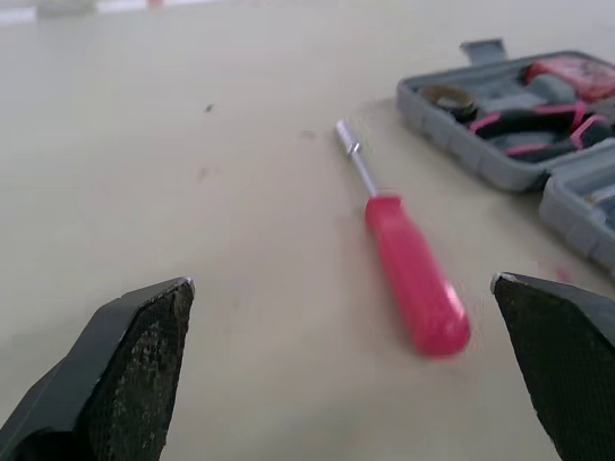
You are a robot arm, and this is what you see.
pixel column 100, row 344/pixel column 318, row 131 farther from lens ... pixel column 318, row 131
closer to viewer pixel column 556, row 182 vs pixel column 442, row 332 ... pixel column 442, row 332
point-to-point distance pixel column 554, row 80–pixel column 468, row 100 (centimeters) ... 8.3
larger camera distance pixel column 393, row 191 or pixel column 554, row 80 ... pixel column 554, row 80
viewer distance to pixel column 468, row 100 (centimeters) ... 29.0
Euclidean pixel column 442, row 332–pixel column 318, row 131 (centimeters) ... 16.5
